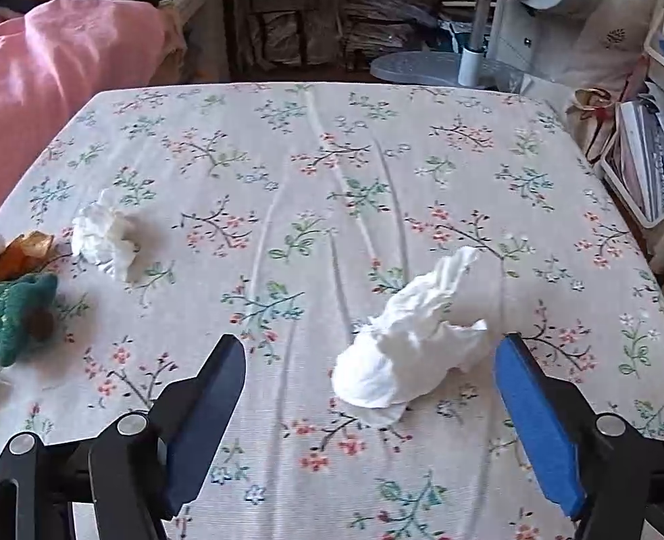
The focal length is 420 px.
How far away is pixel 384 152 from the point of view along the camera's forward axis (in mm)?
298

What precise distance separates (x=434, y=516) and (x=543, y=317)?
12.2cm

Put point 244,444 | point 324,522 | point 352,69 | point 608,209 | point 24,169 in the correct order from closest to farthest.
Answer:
point 324,522, point 244,444, point 608,209, point 24,169, point 352,69

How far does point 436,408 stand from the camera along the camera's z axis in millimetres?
179

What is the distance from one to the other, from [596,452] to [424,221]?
0.20 metres

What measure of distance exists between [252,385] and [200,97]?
10.98 inches

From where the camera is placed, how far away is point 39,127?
0.32 metres

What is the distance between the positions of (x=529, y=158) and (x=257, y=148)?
0.702 feet

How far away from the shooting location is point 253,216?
258 mm

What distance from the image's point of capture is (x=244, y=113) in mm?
332

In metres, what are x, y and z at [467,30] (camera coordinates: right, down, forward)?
(0.433, -0.775, 1.141)

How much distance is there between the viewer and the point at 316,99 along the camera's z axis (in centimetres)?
34.6

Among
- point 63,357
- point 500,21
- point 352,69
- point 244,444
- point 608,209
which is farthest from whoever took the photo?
point 352,69

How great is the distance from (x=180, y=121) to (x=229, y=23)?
1.00 m

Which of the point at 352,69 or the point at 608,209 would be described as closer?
the point at 608,209

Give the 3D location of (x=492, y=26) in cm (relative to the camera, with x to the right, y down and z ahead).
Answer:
(48.3, -73.9, 104.4)

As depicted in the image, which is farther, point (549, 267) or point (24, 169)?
point (24, 169)

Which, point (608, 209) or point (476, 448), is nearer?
point (476, 448)

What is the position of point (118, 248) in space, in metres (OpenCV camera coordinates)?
(-0.126, -0.010, 0.222)

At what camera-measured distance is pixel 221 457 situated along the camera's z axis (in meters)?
0.17

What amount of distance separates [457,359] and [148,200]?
22.2cm

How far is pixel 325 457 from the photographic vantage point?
16.6cm

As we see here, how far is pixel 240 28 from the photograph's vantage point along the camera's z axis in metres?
1.13
